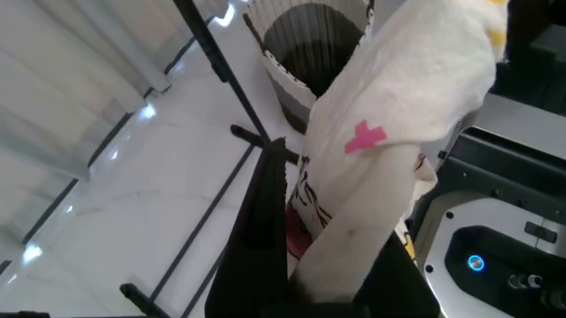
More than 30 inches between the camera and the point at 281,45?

yes

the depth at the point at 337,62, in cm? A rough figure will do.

123 centimeters

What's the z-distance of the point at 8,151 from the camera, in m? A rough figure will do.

1.11 meters

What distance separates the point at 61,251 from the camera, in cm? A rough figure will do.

126 centimeters

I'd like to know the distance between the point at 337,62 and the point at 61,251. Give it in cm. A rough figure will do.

134 centimeters

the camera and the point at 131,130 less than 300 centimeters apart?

yes

